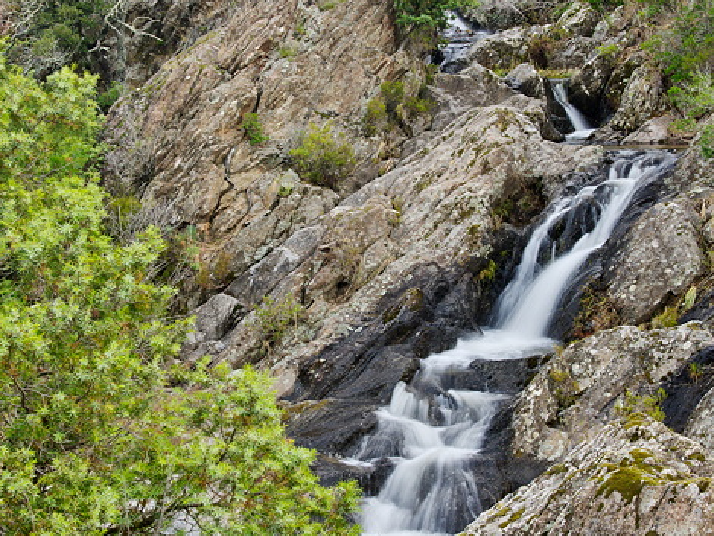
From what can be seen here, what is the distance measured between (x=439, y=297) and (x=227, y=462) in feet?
40.6

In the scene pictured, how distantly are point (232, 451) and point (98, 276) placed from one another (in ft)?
7.58

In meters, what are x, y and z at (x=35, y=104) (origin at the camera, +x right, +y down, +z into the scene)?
(-3.99, -2.03, 8.43)

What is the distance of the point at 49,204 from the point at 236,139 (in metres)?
19.3

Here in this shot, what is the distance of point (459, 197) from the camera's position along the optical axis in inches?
800

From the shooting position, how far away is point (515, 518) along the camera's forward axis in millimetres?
8043

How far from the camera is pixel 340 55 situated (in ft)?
92.7

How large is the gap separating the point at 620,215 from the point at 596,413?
23.3 ft

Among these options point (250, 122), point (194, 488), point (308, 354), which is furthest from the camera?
point (250, 122)

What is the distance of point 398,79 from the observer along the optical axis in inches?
1102

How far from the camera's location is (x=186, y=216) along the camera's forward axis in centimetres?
2573

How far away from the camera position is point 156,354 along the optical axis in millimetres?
7245

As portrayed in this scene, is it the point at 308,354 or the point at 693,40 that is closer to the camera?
the point at 308,354

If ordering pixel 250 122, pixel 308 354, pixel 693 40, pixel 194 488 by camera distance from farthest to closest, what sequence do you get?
pixel 250 122 > pixel 693 40 > pixel 308 354 > pixel 194 488

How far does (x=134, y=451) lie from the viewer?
6812 millimetres

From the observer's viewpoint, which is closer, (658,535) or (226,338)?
(658,535)

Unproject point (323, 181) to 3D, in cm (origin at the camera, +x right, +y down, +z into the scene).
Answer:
(-125, -318, 2561)

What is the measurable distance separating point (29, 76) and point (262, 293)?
12917mm

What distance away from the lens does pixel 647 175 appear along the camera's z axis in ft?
61.1

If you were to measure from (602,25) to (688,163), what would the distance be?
570 inches

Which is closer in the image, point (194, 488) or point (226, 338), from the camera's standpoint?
point (194, 488)

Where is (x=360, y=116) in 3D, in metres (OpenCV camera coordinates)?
(0.11, -5.95, 27.23)

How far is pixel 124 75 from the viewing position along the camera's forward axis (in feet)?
112
